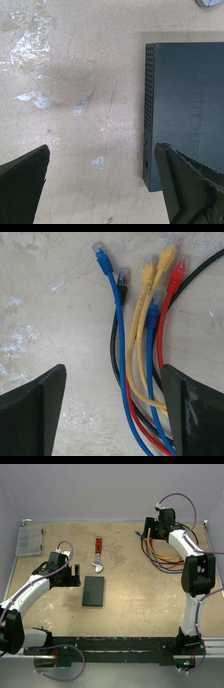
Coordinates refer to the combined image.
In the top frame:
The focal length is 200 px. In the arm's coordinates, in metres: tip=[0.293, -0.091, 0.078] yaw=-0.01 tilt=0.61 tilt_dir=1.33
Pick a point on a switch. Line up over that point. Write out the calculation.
Switch: at (195, 107)
Going straight down, the gripper lands at: (98, 120)
Offset right in the image: about 0.095 m
Offset up in the image: about 0.018 m
Image right, in the arm's axes = (cos(yaw), sin(yaw)) = (cos(-0.01), sin(-0.01)) = (1.000, -0.010)
Image up, in the arm's axes = (-sin(yaw), cos(yaw)) = (0.010, 1.000)
Move = offset right * image right + offset up * image up = 0.095 * (1.000, -0.010) + 0.018 * (0.010, 1.000) = (0.095, 0.017) m
Goal = tip + move = (0.293, -0.091) + (0.095, 0.017) = (0.388, -0.074) m
Distance to move = sqrt(0.095^2 + 0.017^2) = 0.097 m
Already lined up (within 0.02 m)? 0.097 >= 0.02, so no
